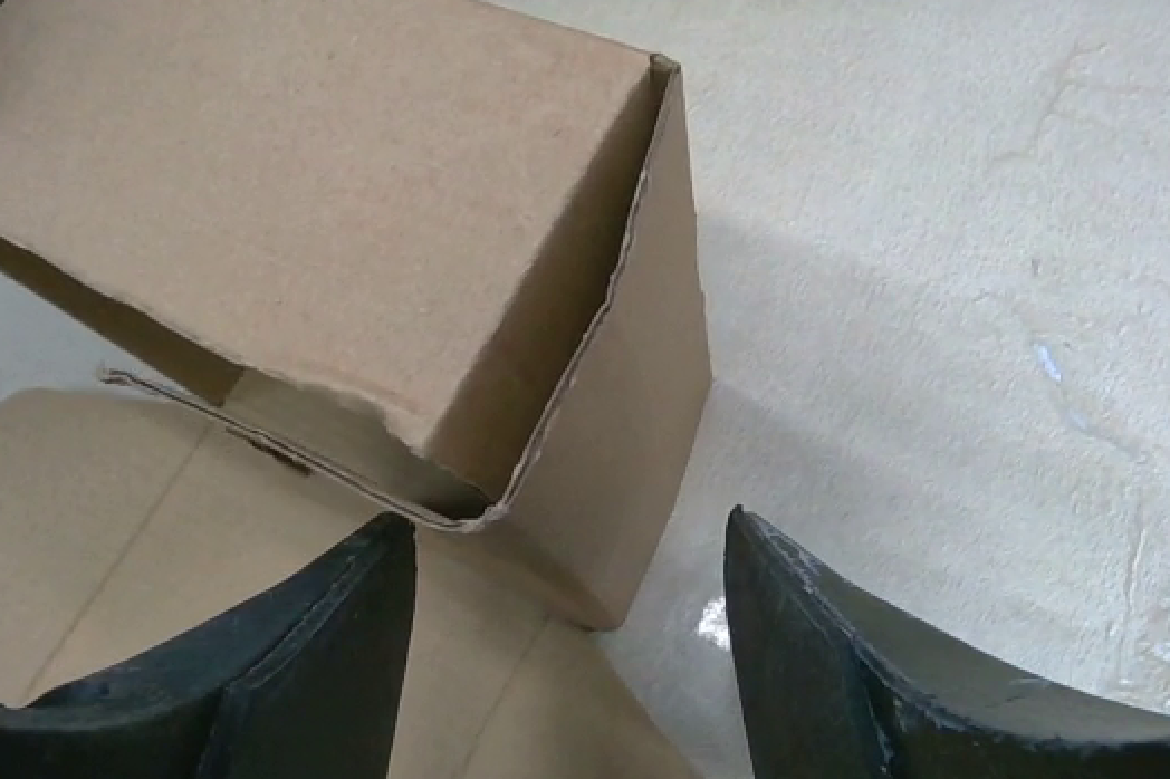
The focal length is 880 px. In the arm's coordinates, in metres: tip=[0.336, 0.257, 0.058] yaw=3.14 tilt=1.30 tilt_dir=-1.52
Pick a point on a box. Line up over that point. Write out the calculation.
Box: at (380, 210)
Spot straight below the gripper: (565, 532)
Error right in the picture ≈ -0.011 m
Error up in the picture ≈ 0.025 m
Picture right, in the arm's axes = (cos(yaw), sin(yaw)) = (cos(3.14), sin(3.14)) = (-1.000, 0.002)
Picture up, in the arm's axes = (-sin(yaw), cos(yaw)) = (-0.002, -1.000)
Move = error right · picture right + error up · picture up = -0.011 · (-1.000, 0.002) + 0.025 · (-0.002, -1.000) = (0.011, -0.025) m
Goal = tip + move = (0.336, 0.257) + (0.011, -0.025) = (0.347, 0.232) m
Length of the move = √(0.011² + (-0.025)²) = 0.027 m
Lined up before the move (within 0.02 m)? 0.027 ≥ 0.02, so no
